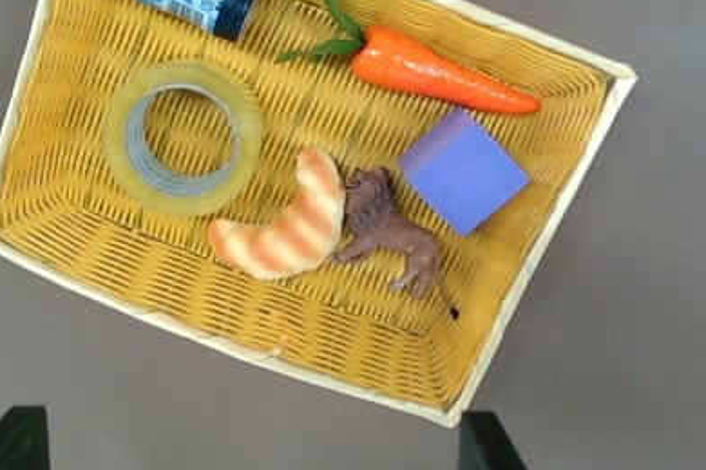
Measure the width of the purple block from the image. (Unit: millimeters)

Approximately 73 millimetres.

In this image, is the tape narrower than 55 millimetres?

Nope.

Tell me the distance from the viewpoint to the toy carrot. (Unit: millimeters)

Close to 489 millimetres.

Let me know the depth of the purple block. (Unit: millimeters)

Somewhere near 476 millimetres.

